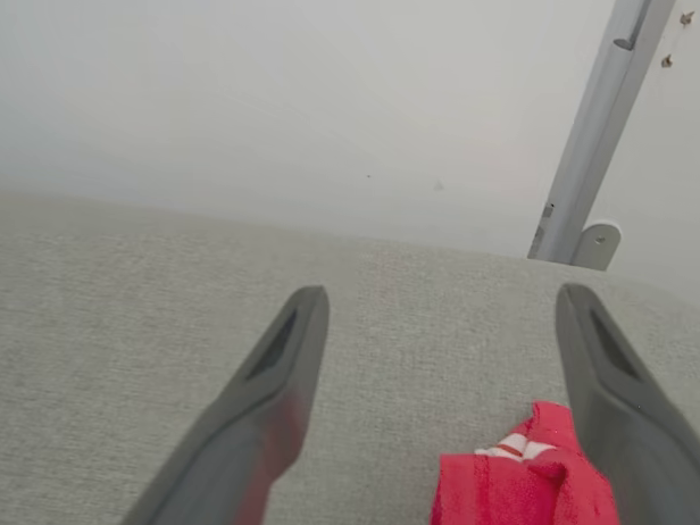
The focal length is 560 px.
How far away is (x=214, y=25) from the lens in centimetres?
43.3

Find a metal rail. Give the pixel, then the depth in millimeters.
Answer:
(644, 24), 416 millimeters

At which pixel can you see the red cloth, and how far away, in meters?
(508, 523), 0.194 meters

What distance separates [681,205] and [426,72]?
1.032 ft

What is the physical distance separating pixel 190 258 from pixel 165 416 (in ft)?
0.340

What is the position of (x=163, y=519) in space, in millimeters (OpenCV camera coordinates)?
(-21, 29, 69)

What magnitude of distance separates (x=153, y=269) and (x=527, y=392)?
8.42 inches

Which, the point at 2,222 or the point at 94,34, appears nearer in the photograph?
the point at 2,222

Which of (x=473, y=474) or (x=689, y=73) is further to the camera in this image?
(x=689, y=73)

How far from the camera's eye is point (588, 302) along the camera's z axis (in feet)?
0.305

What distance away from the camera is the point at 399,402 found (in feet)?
0.914

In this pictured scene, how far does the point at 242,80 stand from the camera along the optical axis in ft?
1.517

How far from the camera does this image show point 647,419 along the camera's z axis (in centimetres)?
7.5

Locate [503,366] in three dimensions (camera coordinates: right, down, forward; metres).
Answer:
(0.083, 0.056, 0.303)

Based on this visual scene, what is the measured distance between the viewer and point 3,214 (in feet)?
1.163

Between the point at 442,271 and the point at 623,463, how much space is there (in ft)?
0.923

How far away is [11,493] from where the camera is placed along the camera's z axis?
23.5 centimetres

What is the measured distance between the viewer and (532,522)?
0.646 ft

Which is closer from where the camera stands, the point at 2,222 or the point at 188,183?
the point at 2,222
